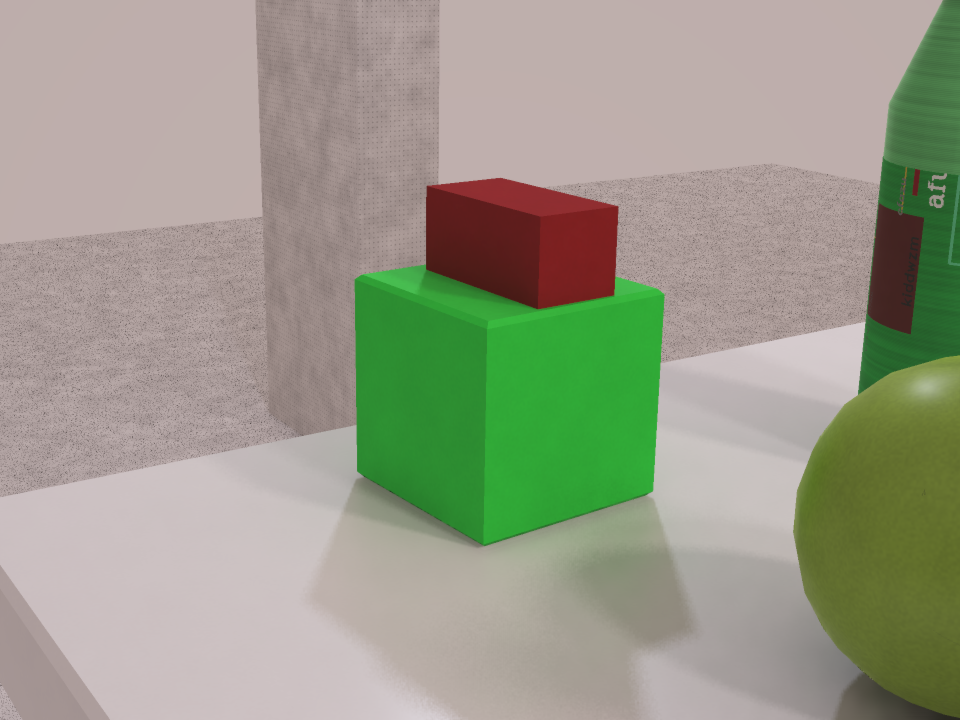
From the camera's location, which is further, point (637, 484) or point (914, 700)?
point (637, 484)

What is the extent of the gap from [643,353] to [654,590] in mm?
58

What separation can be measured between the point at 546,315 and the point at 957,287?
9.8 cm

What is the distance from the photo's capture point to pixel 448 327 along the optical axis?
28.4 cm

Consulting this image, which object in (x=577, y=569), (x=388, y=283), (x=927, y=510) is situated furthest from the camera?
(x=388, y=283)

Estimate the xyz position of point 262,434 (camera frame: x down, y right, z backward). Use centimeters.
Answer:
(15.9, -46.5, -286.7)

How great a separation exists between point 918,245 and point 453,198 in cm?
10.8

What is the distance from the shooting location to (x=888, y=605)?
0.681 feet

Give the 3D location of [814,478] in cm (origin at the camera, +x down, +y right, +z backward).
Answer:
(2.0, 5.6, -22.5)

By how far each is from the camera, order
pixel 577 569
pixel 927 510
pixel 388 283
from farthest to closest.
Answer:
pixel 388 283 > pixel 577 569 > pixel 927 510

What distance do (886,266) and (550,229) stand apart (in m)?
0.09

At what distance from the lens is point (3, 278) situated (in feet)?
13.54

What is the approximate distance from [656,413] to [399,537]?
2.62 inches

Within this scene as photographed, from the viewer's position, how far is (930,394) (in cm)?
21.5

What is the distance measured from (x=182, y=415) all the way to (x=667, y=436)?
8.906 ft

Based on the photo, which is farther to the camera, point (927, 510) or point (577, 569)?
point (577, 569)

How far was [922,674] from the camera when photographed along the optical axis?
0.688 ft

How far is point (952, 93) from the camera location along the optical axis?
29.8cm

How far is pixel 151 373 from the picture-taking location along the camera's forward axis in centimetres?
325.5

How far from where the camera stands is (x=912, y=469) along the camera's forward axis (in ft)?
0.68

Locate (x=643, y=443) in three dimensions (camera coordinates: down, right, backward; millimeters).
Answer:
(19, 38, -310)

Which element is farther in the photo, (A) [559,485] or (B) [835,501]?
(A) [559,485]

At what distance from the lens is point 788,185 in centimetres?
593.5
